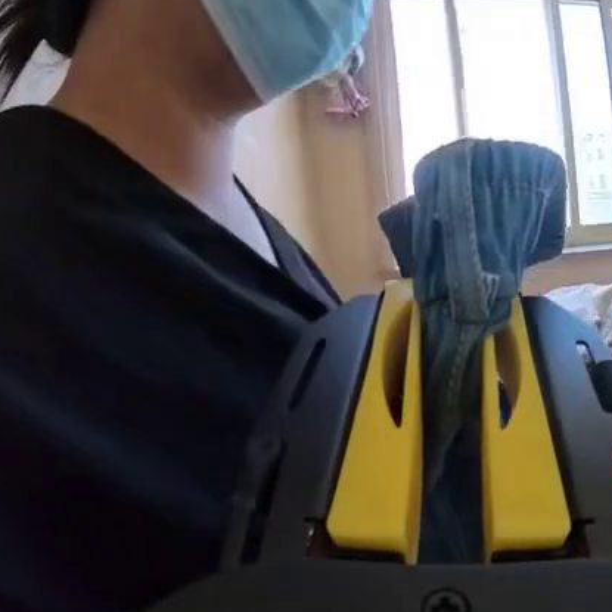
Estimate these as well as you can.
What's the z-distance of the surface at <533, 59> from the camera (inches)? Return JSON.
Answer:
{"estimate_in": 63.5}
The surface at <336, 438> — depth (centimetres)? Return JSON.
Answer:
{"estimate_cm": 7.7}
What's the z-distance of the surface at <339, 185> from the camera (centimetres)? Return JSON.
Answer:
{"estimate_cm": 180.4}
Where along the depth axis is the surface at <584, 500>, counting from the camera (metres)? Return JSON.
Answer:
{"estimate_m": 0.053}
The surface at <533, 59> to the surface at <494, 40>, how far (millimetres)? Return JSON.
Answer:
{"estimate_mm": 219}
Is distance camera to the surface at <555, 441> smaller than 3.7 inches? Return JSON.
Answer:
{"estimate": true}
